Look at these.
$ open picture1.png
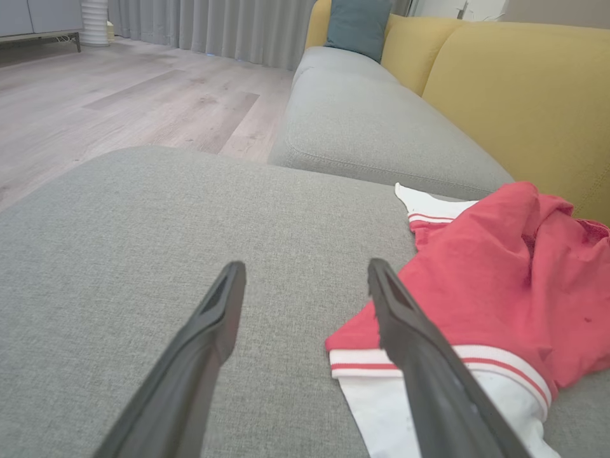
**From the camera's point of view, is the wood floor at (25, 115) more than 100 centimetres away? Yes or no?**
yes

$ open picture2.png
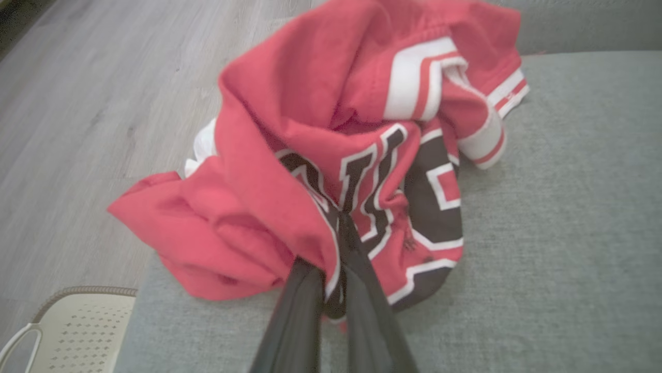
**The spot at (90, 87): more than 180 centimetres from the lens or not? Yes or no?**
no

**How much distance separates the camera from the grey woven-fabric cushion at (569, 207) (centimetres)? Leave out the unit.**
10

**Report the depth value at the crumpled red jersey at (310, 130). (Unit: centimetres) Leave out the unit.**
8

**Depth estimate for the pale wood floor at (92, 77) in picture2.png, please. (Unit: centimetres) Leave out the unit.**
86

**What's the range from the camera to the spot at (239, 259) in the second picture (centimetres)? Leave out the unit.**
11

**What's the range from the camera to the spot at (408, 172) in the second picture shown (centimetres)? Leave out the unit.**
9

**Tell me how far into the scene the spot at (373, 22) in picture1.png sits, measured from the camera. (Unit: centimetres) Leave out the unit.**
238

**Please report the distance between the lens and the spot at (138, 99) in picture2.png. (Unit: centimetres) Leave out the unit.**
77

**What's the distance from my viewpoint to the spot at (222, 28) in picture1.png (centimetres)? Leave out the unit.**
324

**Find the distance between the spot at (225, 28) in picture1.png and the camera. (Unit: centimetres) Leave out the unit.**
324

